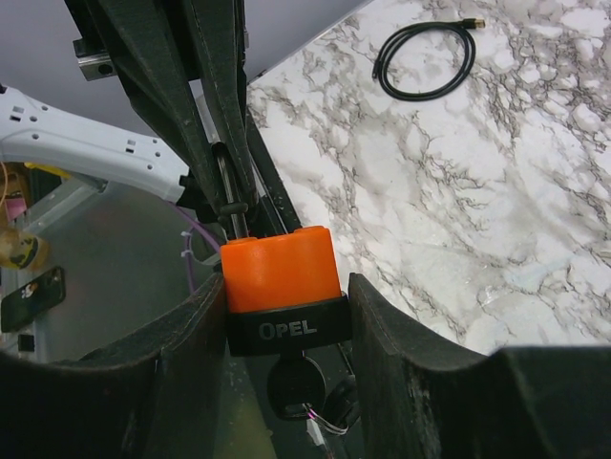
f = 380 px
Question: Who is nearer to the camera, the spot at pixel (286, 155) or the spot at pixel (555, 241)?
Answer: the spot at pixel (555, 241)

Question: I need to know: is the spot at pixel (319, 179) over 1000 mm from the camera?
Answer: no

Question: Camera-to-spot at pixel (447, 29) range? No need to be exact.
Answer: 553 mm

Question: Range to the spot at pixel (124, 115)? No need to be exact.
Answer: 684 mm

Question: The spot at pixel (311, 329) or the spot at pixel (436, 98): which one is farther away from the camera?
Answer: the spot at pixel (436, 98)

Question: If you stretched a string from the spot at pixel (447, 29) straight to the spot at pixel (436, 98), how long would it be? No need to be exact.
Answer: 123 mm

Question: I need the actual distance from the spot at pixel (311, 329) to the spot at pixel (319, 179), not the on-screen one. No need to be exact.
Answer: 436 mm

